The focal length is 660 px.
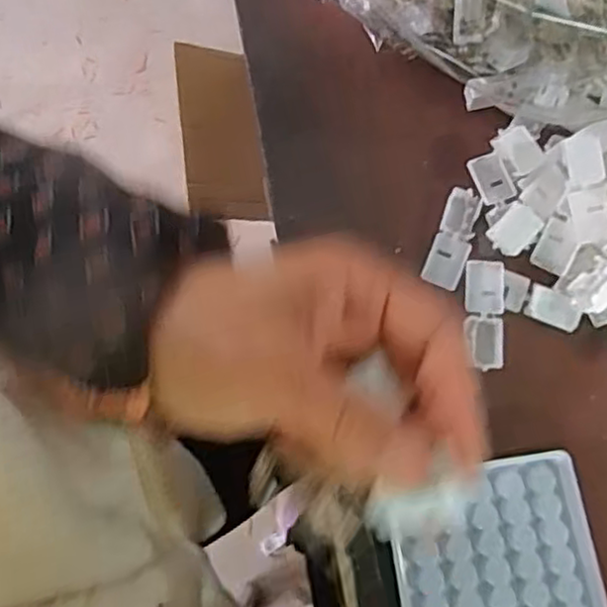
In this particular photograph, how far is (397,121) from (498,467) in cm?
19.6

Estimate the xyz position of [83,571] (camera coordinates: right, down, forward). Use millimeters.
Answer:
(-85, 98, 282)

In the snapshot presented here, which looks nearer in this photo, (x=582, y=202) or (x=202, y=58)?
(x=582, y=202)

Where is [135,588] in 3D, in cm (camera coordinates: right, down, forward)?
(-7.1, 11.4, 31.1)

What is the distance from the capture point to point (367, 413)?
0.212 m

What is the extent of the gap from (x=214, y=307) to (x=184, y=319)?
11 millimetres

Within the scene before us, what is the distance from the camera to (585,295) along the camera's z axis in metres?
0.352

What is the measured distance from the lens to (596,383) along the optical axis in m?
0.369

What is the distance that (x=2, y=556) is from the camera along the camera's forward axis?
0.248m

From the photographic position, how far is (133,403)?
245mm

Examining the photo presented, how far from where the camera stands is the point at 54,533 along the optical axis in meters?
0.272

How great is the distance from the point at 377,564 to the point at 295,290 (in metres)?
0.181

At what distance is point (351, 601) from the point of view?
0.356 meters

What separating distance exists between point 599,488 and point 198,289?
247mm

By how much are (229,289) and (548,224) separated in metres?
0.199

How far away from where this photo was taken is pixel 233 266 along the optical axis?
23.8 centimetres

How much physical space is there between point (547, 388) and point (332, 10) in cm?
25.6

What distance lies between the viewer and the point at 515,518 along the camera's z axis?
35.9 cm

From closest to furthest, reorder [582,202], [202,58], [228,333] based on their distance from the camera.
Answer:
1. [228,333]
2. [582,202]
3. [202,58]

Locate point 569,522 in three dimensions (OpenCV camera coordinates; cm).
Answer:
(12.9, 10.0, 35.6)

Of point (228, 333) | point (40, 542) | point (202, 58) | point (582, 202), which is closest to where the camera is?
point (228, 333)

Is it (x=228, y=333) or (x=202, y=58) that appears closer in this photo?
(x=228, y=333)

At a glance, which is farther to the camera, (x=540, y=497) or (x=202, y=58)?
(x=202, y=58)
